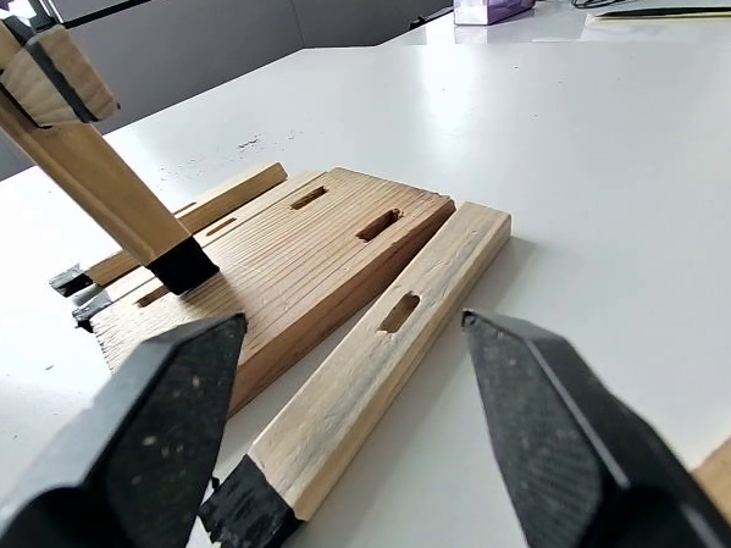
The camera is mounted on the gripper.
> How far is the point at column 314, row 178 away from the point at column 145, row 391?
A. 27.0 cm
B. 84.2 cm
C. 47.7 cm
A
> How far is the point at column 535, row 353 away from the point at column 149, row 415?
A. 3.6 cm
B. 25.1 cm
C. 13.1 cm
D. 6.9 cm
D
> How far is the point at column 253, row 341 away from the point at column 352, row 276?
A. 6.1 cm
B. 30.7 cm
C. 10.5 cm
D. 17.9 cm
A
